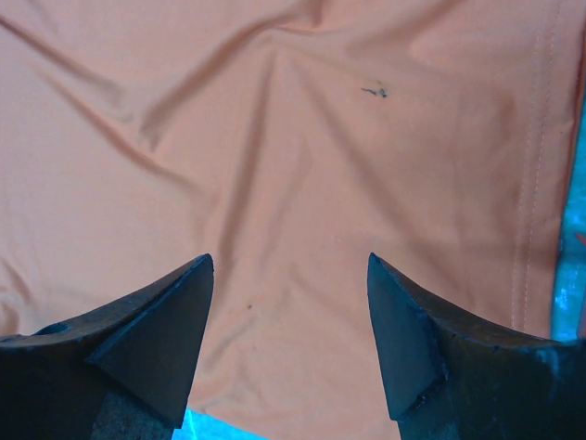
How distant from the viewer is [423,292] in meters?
0.10

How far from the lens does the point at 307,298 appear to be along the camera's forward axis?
0.26m

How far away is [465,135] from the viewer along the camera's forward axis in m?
0.20

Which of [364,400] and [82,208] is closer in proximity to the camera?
[364,400]

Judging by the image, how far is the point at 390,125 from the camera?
21.1 centimetres

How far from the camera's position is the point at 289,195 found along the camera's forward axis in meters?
0.25

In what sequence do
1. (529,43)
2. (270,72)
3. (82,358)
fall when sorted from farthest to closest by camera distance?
(270,72) > (529,43) > (82,358)

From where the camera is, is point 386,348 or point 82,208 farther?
point 82,208

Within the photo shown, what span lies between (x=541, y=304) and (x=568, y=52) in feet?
0.42

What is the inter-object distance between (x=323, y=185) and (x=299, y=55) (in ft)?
0.27

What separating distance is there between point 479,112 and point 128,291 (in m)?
0.31

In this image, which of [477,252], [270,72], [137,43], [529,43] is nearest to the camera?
[529,43]

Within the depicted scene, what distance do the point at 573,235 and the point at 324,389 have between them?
0.19 metres

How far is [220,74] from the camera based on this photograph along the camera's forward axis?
252 millimetres

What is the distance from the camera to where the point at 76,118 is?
32.1cm

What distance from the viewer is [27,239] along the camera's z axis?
1.272ft

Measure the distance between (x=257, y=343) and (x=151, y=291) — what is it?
0.635ft

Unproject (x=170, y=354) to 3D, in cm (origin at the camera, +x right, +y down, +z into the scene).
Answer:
(-3.4, 3.7, 10.2)

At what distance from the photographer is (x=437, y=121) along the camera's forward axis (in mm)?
199

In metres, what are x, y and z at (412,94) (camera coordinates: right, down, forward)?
(0.067, -0.071, 0.202)

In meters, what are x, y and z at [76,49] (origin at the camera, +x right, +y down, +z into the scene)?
(-0.181, -0.142, 0.306)

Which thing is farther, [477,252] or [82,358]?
[477,252]

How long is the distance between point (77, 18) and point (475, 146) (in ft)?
1.05
